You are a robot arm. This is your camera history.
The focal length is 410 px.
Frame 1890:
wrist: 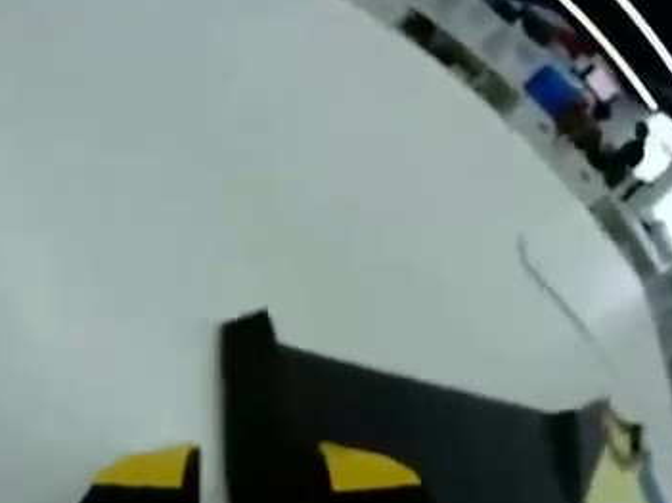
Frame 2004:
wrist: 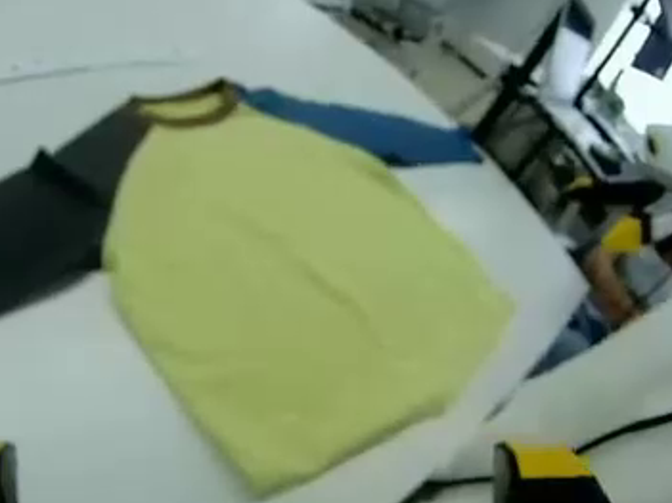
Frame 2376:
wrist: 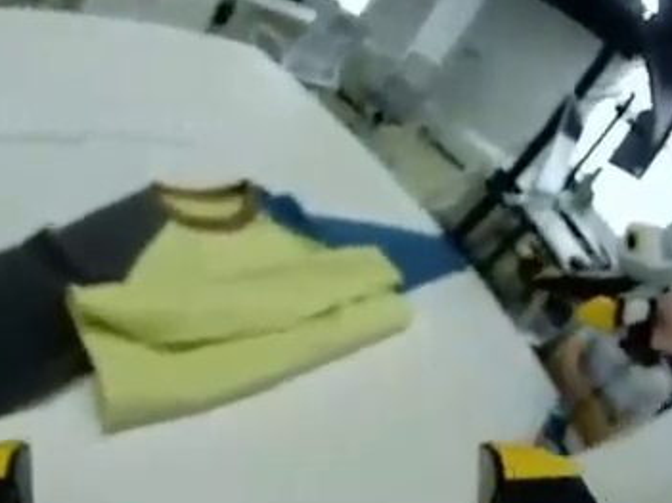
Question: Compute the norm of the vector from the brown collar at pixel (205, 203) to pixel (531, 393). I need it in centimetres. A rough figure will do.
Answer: Around 55 centimetres.

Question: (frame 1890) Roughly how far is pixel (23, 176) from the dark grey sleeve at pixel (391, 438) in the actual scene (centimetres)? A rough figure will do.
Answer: Around 22 centimetres.

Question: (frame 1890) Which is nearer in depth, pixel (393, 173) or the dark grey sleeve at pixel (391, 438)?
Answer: The dark grey sleeve at pixel (391, 438).

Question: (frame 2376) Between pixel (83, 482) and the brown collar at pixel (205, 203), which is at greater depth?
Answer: The brown collar at pixel (205, 203).

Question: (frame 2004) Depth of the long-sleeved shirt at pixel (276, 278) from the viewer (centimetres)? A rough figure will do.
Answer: Around 33 centimetres.

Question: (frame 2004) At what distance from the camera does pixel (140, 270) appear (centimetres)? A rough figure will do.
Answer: Around 28 centimetres.

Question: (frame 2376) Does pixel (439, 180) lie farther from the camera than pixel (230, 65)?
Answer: Yes.

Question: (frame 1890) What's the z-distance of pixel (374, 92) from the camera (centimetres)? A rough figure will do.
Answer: Around 45 centimetres.

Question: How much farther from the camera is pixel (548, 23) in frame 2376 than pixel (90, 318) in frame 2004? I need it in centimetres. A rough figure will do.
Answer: 351 centimetres.

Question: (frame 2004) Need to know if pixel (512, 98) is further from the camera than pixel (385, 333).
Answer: Yes.

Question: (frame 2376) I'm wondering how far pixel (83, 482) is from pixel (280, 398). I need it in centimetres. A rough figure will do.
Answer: Around 17 centimetres.

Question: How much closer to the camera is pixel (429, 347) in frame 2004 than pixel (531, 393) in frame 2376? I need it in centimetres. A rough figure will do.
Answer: 20 centimetres.

